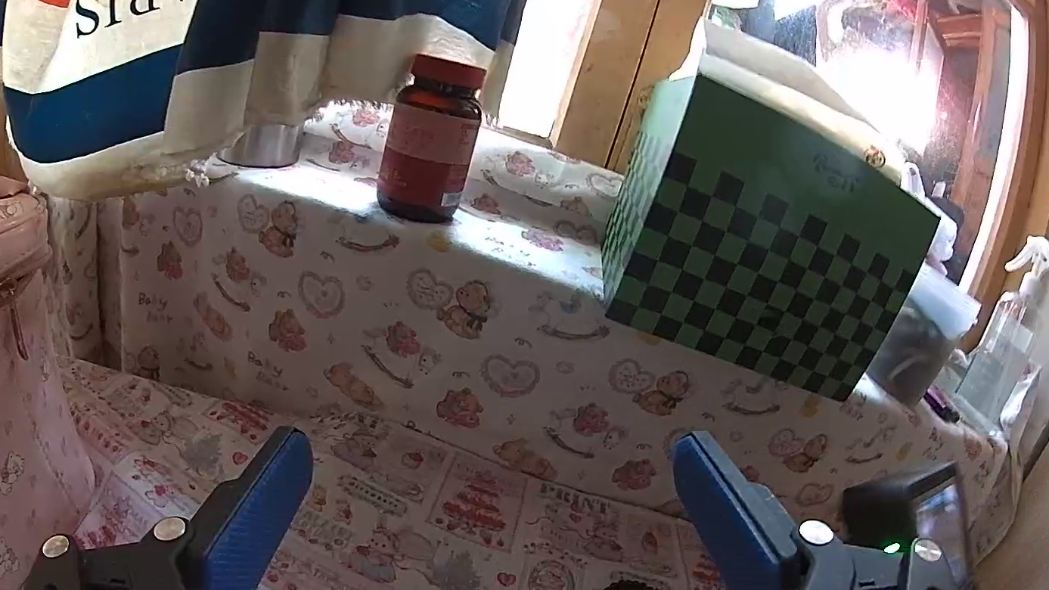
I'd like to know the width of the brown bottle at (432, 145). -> About 5 cm
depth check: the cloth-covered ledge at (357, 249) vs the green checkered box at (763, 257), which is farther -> The cloth-covered ledge
